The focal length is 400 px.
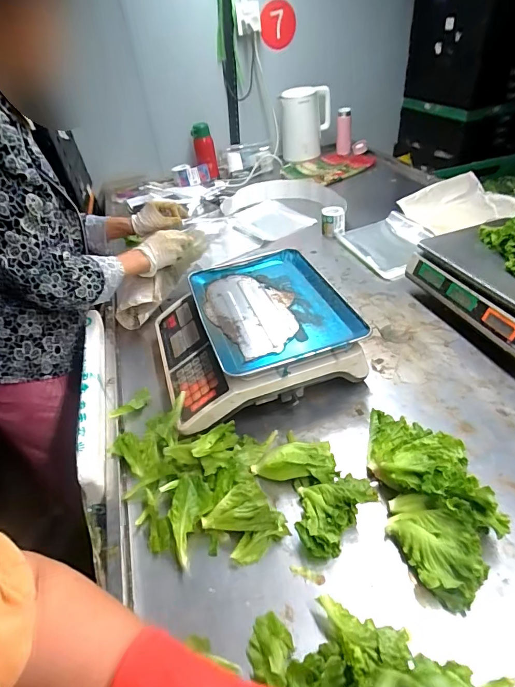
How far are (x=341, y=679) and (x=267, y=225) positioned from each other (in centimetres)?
114.6

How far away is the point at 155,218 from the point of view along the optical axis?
0.918m

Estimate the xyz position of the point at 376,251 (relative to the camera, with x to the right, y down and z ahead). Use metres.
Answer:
(0.316, -0.245, 1.053)

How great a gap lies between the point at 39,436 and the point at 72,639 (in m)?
0.645

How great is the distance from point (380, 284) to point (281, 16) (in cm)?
124.8

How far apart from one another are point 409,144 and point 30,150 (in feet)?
5.705

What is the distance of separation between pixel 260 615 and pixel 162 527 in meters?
0.156

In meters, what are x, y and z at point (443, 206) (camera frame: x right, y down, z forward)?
(0.542, -0.398, 1.158)

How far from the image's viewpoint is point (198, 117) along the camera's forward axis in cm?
160.5

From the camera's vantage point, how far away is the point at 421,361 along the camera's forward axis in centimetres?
70.6

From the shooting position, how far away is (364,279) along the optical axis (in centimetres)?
93.9

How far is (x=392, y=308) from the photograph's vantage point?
32.75 inches

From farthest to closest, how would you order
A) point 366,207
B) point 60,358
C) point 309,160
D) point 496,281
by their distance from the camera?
point 309,160, point 366,207, point 60,358, point 496,281

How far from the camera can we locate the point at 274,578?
45.9cm

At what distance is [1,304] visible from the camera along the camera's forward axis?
0.708 m

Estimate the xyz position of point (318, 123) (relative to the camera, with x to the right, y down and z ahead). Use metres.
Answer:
(0.247, -0.885, 1.597)

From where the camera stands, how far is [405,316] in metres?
0.807

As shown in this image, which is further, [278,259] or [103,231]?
[103,231]

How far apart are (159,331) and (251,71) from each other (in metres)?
1.102

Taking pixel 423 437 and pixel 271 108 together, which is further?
pixel 271 108

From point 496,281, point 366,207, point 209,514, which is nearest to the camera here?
point 209,514

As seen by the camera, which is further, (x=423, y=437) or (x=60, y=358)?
(x=60, y=358)

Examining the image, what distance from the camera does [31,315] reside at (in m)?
0.742
